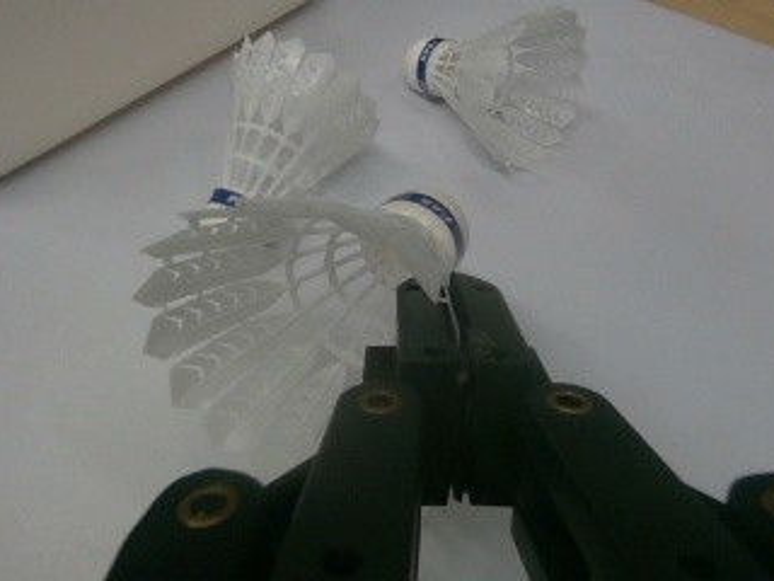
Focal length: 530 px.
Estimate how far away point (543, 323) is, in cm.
19.4
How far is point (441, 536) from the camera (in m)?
0.155
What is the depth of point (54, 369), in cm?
18.2
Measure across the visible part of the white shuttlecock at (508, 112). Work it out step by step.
Physical span ≈ 5.9 cm
Opposite edges: (489, 33), (523, 169)
Span in the image = √((523 − 489)² + (169 − 33)²) = 140 px
